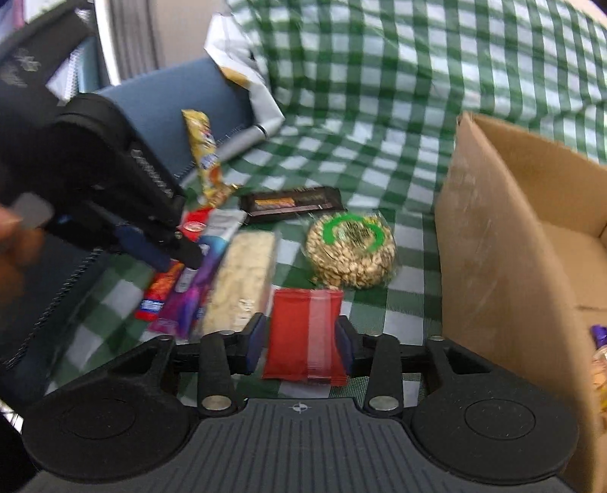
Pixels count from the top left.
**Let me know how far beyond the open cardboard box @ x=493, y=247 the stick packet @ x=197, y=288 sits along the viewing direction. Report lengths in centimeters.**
8.1

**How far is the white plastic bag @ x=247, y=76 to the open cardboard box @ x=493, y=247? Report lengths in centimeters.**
40.2

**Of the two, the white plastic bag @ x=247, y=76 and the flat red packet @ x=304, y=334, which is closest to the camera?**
flat red packet

